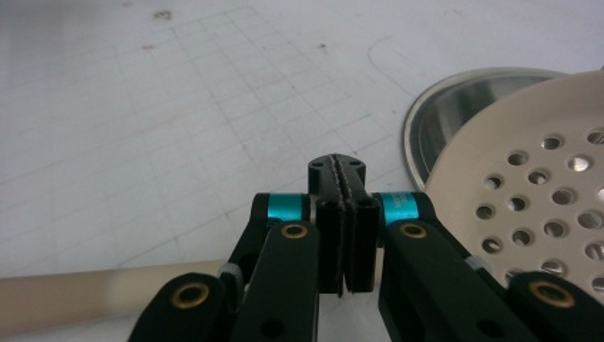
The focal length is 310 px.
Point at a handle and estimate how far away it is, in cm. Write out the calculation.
Pixel: (86, 299)
Edge pixels: (110, 270), (114, 317)
Span in the image = √((114 - 110)² + (317 - 270)²) = 47 px
Real span ≈ 1.7 cm
Distance = focal length × real span / span in the image = 310 × 1.7 / 47 = 11.2 cm
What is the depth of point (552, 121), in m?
0.117
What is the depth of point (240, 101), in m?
0.190
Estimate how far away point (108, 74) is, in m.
0.219
